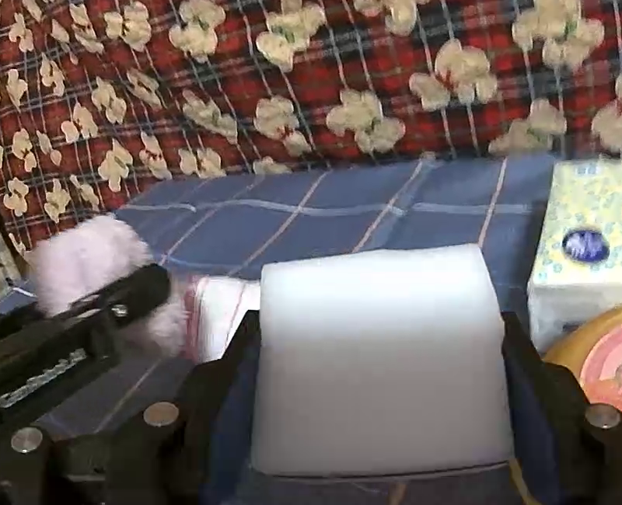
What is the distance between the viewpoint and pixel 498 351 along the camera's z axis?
0.10 meters

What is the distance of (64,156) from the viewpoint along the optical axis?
0.72 m

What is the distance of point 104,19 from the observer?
19.28 inches

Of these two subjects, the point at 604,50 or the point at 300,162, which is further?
the point at 300,162

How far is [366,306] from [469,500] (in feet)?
0.39

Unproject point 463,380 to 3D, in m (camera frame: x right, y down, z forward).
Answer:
(0.032, 0.028, 0.097)

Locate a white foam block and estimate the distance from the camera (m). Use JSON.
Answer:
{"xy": [375, 363], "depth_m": 0.102}

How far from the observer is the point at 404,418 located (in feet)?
0.32

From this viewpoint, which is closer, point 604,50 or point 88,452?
point 88,452

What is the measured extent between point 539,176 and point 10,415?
0.39 metres

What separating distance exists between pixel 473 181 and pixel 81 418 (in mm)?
357

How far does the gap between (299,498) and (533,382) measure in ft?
0.47

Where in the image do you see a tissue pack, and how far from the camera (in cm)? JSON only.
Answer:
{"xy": [620, 229], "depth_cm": 19.8}

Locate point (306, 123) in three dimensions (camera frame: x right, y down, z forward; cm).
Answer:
(-0.6, -13.1, 47.7)

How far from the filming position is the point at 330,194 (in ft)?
1.45

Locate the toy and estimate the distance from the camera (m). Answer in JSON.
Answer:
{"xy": [84, 262], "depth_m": 0.190}

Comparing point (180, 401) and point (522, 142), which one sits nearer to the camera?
point (180, 401)

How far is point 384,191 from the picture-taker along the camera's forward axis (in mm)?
423

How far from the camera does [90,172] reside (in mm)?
712

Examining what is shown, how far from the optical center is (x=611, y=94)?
0.33 meters
